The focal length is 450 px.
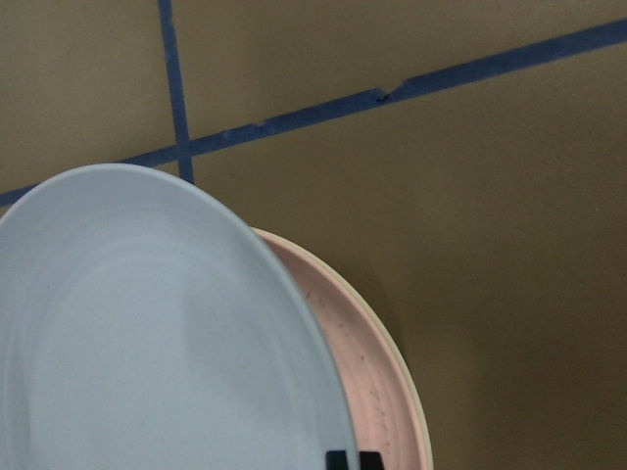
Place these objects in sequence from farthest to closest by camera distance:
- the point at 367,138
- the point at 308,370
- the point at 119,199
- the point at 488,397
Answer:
the point at 367,138, the point at 488,397, the point at 119,199, the point at 308,370

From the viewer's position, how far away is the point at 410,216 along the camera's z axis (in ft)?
0.746

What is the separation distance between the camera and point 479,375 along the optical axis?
0.702 feet

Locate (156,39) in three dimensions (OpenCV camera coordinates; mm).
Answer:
(-102, -124, 290)

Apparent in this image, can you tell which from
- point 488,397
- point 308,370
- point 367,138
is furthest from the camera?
point 367,138

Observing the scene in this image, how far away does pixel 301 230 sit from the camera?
25.0 cm

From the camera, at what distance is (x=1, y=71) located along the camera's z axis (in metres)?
0.348

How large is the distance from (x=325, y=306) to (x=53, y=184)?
5.21 inches

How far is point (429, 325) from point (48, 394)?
18.7 cm

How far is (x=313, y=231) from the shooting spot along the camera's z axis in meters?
0.247

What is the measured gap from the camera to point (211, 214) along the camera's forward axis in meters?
0.170

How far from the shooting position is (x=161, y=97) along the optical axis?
0.944ft

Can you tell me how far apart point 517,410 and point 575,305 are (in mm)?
55

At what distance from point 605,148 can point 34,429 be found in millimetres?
295

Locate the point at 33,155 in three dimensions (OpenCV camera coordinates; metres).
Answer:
(-0.207, -0.058, 0.333)

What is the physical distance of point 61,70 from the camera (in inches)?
12.70

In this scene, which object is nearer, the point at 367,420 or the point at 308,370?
the point at 308,370

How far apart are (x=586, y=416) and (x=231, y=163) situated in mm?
219

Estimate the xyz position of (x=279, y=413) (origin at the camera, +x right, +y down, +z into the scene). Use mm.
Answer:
(-13, 68, 171)

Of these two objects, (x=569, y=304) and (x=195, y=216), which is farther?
(x=569, y=304)

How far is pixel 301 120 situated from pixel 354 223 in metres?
0.065

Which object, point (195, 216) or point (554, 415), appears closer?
point (195, 216)

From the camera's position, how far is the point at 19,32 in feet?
1.120
